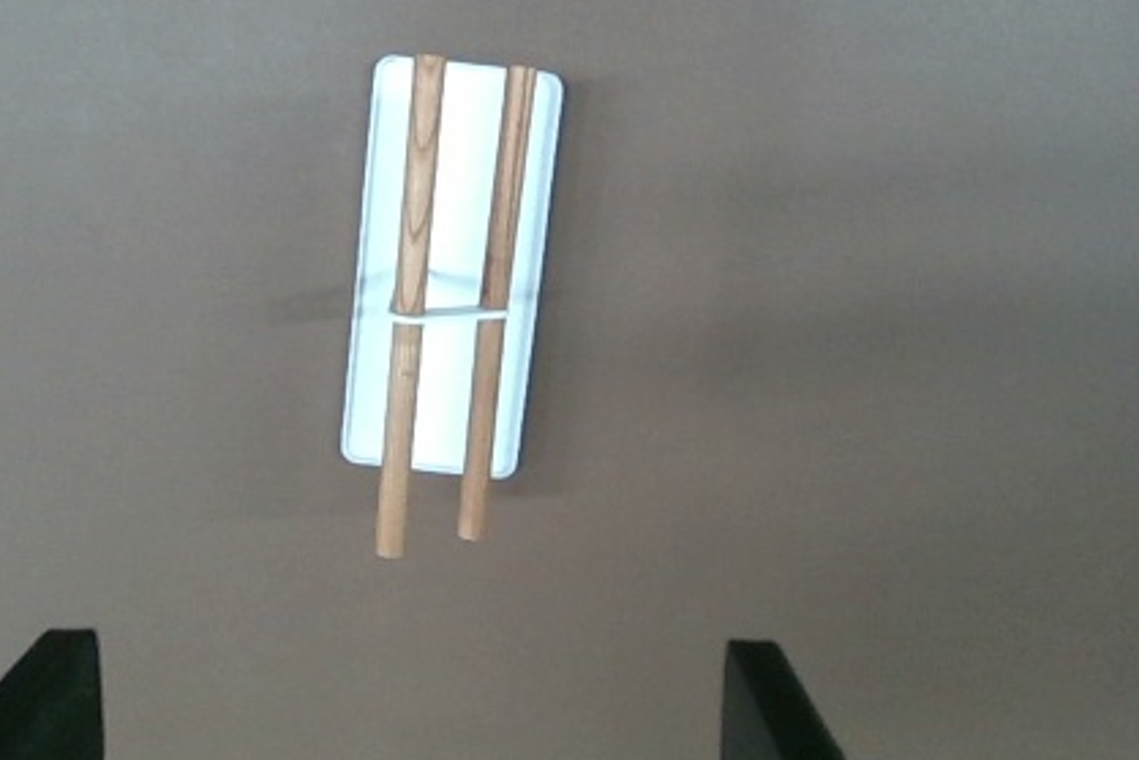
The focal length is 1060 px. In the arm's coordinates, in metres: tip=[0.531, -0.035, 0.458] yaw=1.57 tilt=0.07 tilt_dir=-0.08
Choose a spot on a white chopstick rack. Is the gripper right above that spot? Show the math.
White chopstick rack: at (453, 254)
Going straight down, the gripper lands at: (462, 318)
Error right in the image ~ -0.005 m
Error up in the image ~ 0.024 m
Image right, in the arm's axes = (cos(yaw), sin(yaw)) = (cos(1.57), sin(1.57)) = (0.001, 1.000)
Image up, in the arm's axes = (-sin(yaw), cos(yaw)) = (-1.000, 0.001)
Move = error right * image right + error up * image up = -0.005 * (0.001, 1.000) + 0.024 * (-1.000, 0.001) = (-0.024, -0.005) m
Target = tip + move = (0.531, -0.035) + (-0.024, -0.005) = (0.507, -0.040) m
Length of the move = sqrt((-0.024)**2 + (-0.005)**2) = 0.025 m
Lined up (within 0.02 m)? 0.025 >= 0.02, so no
